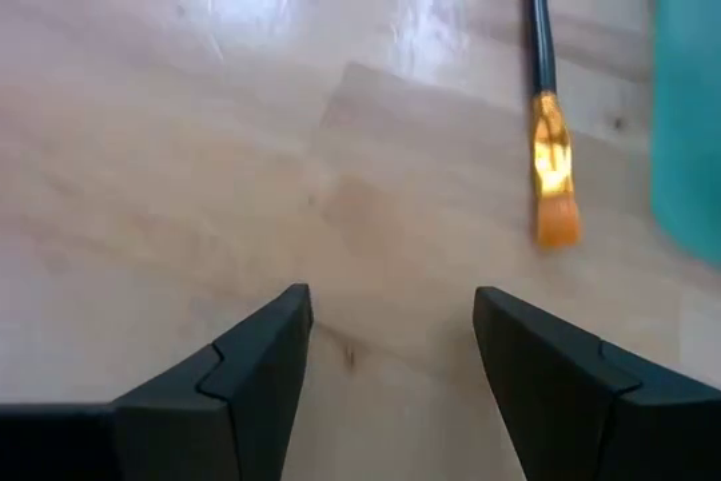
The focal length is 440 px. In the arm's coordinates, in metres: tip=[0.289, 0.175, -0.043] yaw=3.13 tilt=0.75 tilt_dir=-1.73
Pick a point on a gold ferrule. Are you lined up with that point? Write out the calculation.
Gold ferrule: pixel (553, 151)
Going straight down, the gripper lands at: (401, 312)
Gap right in the picture: about 0.044 m
Gap up in the picture: about 0.047 m
Picture right, in the arm's axes = (cos(yaw), sin(yaw)) = (cos(3.13), sin(3.13)) = (-1.000, 0.012)
Picture up, in the arm's axes = (-sin(yaw), cos(yaw)) = (-0.012, -1.000)
Move = gap right * picture right + gap up * picture up = 0.044 * (-1.000, 0.012) + 0.047 * (-0.012, -1.000) = (-0.045, -0.046) m
Goal = tip + move = (0.289, 0.175) + (-0.045, -0.046) = (0.244, 0.129) m
Distance to move = sqrt((-0.045)^2 + (-0.046)^2) = 0.064 m
Lined up (within 0.02 m)? 0.064 >= 0.02, so no
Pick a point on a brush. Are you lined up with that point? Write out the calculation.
Brush: pixel (558, 221)
Going straight down, the gripper lands at: (401, 312)
Gap right in the picture: about 0.044 m
Gap up in the picture: about 0.026 m
Picture right, in the arm's axes = (cos(yaw), sin(yaw)) = (cos(3.13), sin(3.13)) = (-1.000, 0.012)
Picture up, in the arm's axes = (-sin(yaw), cos(yaw)) = (-0.012, -1.000)
Move = gap right * picture right + gap up * picture up = 0.044 * (-1.000, 0.012) + 0.026 * (-0.012, -1.000) = (-0.044, -0.025) m
Goal = tip + move = (0.289, 0.175) + (-0.044, -0.025) = (0.245, 0.150) m
Distance to move = sqrt((-0.044)^2 + (-0.025)^2) = 0.051 m
Lined up (within 0.02 m)? 0.051 >= 0.02, so no
